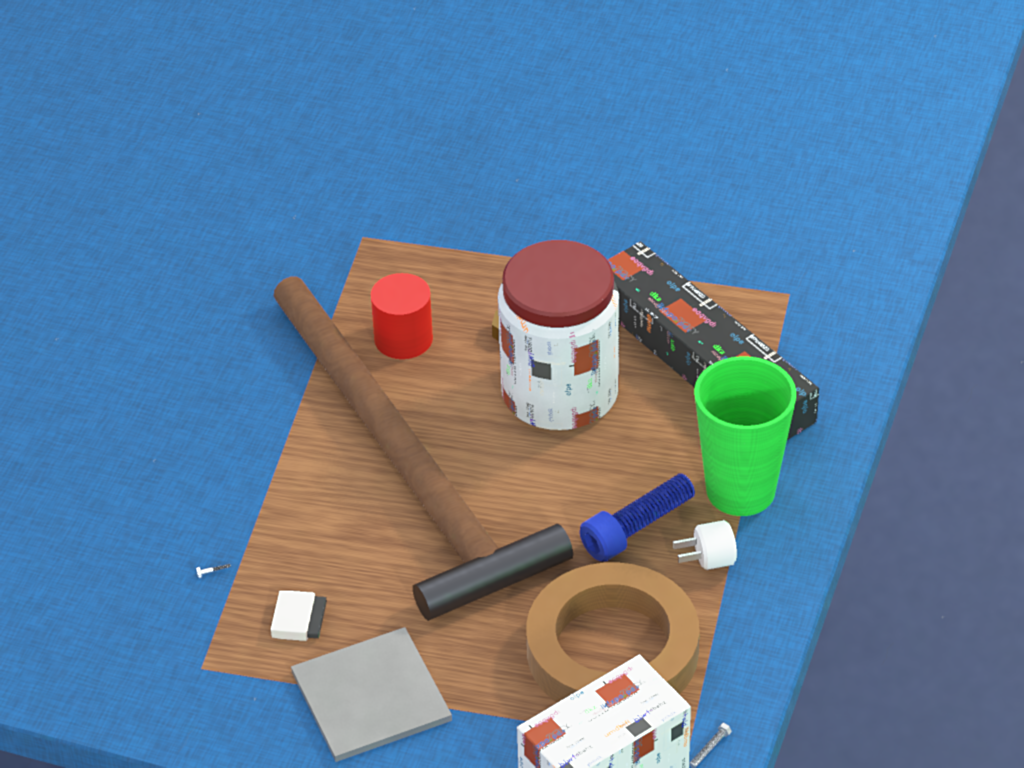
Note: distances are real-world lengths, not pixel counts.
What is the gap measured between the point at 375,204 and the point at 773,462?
43.8cm

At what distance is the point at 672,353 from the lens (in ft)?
7.079

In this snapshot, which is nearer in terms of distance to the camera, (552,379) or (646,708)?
(646,708)

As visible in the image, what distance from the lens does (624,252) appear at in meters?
2.205

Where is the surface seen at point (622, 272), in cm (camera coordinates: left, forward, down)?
(-8.1, 219.0, -8.2)

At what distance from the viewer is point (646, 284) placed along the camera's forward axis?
7.154 feet

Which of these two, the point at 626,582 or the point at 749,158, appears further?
the point at 749,158

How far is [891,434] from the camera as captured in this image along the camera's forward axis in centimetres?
307.6

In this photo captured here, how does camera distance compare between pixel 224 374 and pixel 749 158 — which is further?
pixel 749 158

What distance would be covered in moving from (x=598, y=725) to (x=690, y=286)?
45.2 cm

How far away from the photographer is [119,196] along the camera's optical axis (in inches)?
91.22

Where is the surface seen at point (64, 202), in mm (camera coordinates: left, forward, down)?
(348, 2314, -141)

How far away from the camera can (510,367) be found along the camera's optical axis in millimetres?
2102

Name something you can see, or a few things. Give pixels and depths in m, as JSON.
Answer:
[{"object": "plug", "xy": [710, 545], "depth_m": 2.015}]

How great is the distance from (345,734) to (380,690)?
0.042 m

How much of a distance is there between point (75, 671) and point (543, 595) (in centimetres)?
31.6

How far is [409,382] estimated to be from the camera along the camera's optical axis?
7.109 feet

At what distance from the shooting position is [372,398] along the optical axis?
6.957 ft
